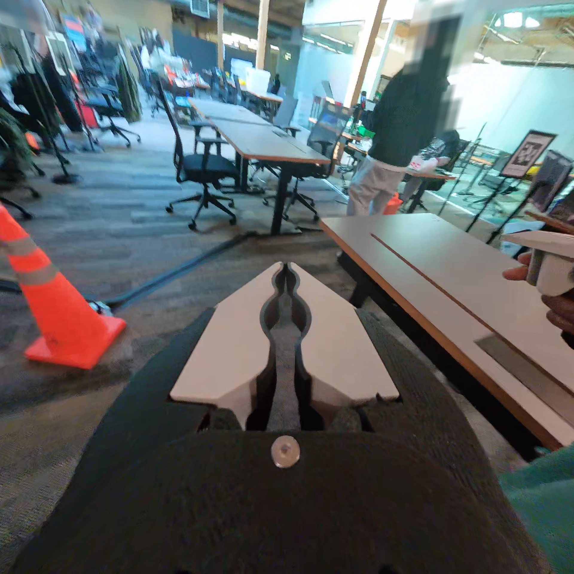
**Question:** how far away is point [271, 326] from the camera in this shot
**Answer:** 10.5 cm.

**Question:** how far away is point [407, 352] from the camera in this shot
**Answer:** 7.8 cm.

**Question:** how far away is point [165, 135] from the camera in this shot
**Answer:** 438.0 cm.

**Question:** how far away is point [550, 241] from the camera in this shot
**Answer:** 23.4 cm.

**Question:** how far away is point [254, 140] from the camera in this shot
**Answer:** 205.2 cm.

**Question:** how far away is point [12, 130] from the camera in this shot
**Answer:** 198.7 cm.

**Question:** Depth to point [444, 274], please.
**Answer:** 86.4 cm.

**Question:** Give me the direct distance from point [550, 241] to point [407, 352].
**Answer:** 27.5 cm.

